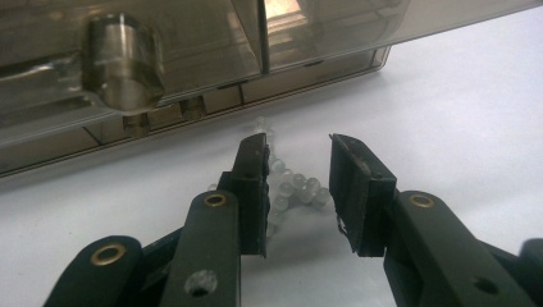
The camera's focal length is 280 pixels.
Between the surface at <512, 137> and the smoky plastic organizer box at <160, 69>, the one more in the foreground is the smoky plastic organizer box at <160, 69>.
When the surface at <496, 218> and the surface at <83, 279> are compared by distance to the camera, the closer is the surface at <83, 279>.
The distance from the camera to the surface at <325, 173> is 124 mm.
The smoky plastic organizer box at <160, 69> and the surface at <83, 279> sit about 39 mm from each other.
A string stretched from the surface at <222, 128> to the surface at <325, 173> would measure 56 mm.
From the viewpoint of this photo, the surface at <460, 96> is 144 mm away.
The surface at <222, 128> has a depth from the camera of 141 mm.
